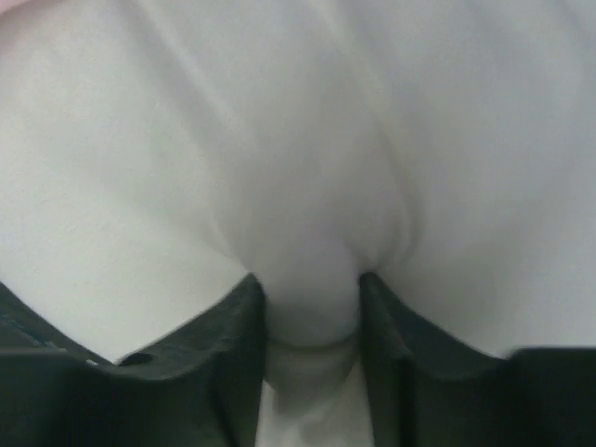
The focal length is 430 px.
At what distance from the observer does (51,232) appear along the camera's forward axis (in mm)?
156

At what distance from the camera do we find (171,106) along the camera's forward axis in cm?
14.0

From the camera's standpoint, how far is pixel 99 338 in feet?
0.535

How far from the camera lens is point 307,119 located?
0.140m

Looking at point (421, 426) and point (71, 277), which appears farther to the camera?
point (71, 277)

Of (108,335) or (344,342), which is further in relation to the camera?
(108,335)

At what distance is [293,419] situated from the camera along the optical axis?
0.437ft

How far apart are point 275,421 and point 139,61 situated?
0.120 metres

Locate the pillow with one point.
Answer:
(503, 164)

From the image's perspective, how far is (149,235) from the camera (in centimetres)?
15.0

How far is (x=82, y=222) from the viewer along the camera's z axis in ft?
0.502

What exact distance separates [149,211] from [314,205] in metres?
0.056

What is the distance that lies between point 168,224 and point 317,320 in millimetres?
59

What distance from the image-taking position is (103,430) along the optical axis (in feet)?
0.142

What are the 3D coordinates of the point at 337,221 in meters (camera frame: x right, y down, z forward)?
(0.013, -0.001, 0.143)

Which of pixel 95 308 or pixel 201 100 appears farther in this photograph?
pixel 95 308

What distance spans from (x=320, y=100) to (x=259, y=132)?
2.2 cm

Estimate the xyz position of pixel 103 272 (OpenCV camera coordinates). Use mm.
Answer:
(-68, 17, 155)
